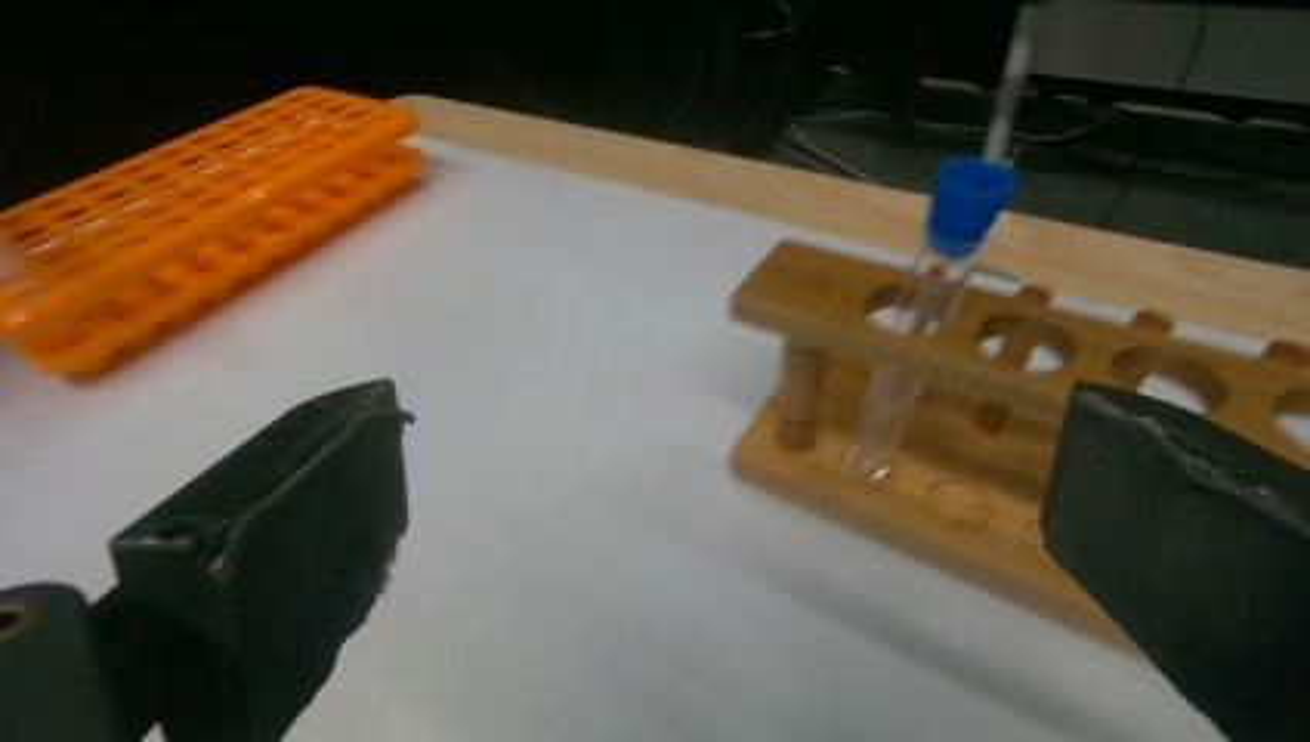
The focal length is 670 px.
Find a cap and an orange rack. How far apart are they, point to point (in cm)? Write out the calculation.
Cap: pixel (974, 180), depth ≈ 15.1 cm
Orange rack: pixel (137, 245), depth ≈ 33.7 cm
Gap across the image ≈ 33.5 cm
Depth gap = 33.7 − 15.1 = 18.6 cm
Distance = √(gap across the image² + depth gap²) = √(33.5² + 18.6²) = 38.3 cm
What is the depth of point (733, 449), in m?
0.243
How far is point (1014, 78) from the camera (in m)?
1.400
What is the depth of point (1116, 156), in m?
1.596
